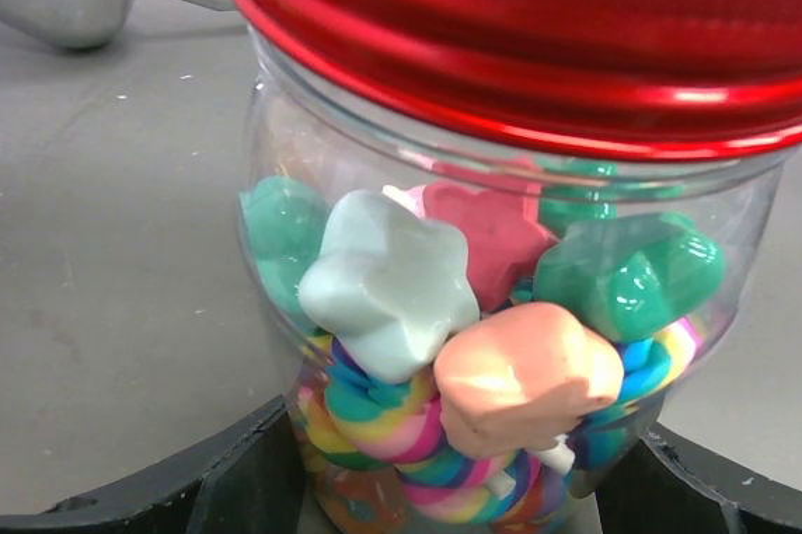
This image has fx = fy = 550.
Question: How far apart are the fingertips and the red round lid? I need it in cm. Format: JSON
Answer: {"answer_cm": 11.2}

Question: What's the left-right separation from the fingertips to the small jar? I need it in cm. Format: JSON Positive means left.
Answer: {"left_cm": -0.5}

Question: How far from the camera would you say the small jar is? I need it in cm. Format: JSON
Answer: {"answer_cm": 6.4}

